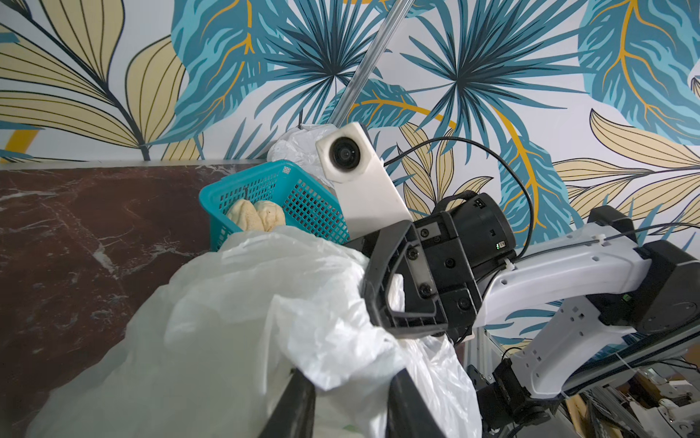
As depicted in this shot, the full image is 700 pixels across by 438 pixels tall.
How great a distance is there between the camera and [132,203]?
1.233 feet

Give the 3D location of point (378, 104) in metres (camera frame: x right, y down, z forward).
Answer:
(0.096, -0.347, 0.800)

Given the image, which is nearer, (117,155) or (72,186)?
(72,186)

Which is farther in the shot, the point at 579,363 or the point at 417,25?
the point at 417,25

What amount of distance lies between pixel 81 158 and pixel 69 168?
41mm

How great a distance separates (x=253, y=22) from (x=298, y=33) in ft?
0.391

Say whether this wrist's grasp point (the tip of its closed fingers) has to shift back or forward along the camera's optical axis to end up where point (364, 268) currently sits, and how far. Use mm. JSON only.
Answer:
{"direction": "forward", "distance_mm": 20}

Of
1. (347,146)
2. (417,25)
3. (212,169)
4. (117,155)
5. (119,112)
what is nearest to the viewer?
(347,146)

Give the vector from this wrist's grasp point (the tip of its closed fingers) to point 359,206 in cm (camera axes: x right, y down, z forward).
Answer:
(0.7, -5.8, 7.6)

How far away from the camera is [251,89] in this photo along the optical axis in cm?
54.8

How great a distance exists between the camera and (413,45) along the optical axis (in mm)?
722

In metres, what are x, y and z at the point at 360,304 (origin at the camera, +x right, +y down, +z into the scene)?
(0.004, 0.030, 0.089)

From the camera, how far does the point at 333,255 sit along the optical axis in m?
0.118

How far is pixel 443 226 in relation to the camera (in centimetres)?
17.4

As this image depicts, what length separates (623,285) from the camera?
0.257m

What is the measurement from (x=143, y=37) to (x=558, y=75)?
0.834 metres

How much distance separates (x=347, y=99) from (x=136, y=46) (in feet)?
1.901

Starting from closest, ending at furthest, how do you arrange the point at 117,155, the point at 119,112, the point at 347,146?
the point at 347,146
the point at 119,112
the point at 117,155

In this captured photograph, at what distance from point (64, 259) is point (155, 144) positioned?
0.256 metres

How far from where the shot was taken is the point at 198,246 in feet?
1.290

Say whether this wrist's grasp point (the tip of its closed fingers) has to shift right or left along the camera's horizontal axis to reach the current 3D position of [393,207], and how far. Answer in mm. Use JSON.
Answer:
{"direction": "right", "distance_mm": 30}

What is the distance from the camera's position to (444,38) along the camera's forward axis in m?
0.682

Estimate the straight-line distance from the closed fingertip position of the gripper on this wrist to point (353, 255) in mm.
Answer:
43

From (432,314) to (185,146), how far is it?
57.6cm

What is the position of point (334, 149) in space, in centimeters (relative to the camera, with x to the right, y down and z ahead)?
(-1.0, -4.3, 16.5)

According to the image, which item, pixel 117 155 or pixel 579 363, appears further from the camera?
pixel 117 155

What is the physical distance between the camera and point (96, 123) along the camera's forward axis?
37.8 centimetres
